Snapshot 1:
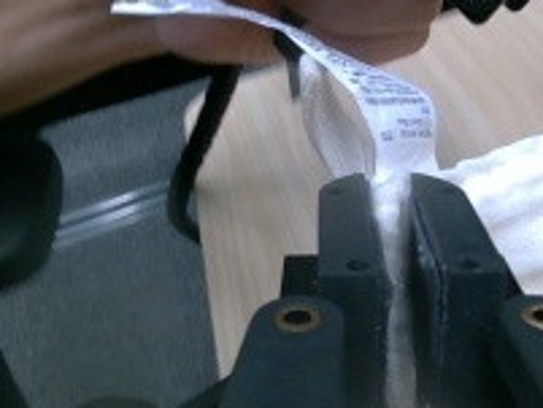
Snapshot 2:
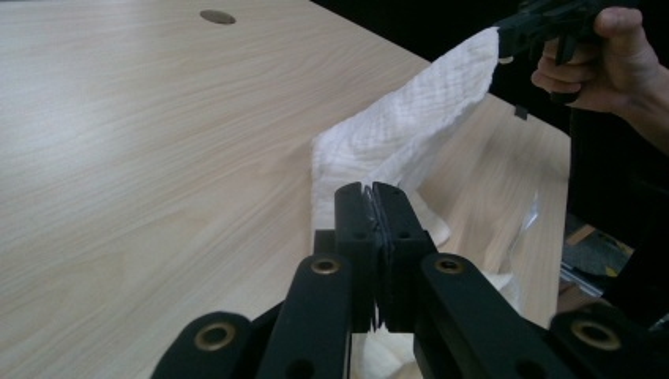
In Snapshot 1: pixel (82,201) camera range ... 1.36 metres
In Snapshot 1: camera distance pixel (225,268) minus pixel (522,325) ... 0.20 metres
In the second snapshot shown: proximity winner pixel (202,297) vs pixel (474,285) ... pixel (474,285)
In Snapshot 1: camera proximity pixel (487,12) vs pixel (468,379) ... pixel (468,379)
